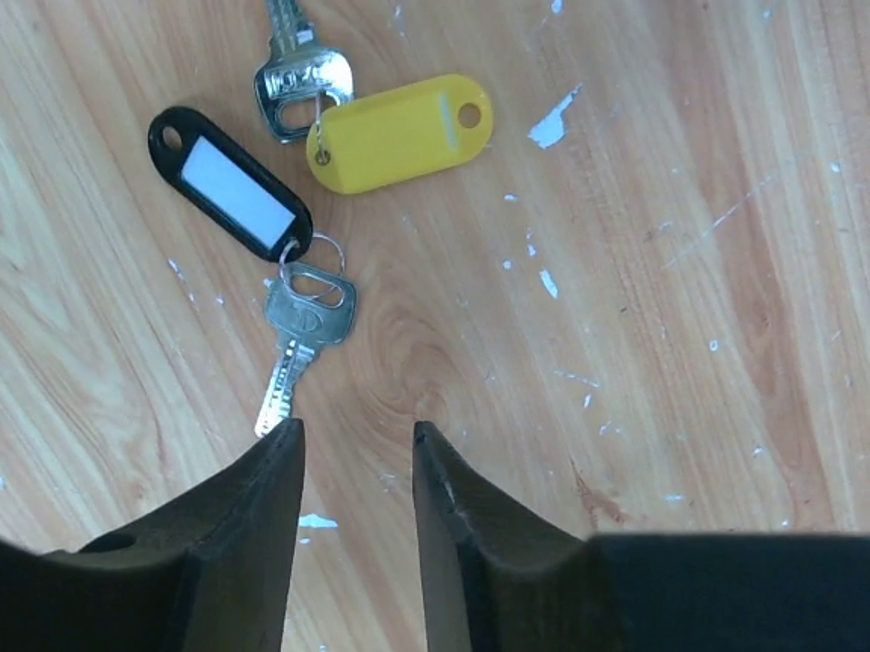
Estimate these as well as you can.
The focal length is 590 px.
What does the yellow tag measure across? Answer in a sentence.
For the yellow tag, the width is 21 mm.

depth from camera for the yellow tag
Answer in a sentence.
In camera coordinates, the yellow tag has a depth of 150 mm.

Next: overall length of the yellow tag. Answer in a sentence.
Taking its longest dimension, the yellow tag measures about 49 mm.

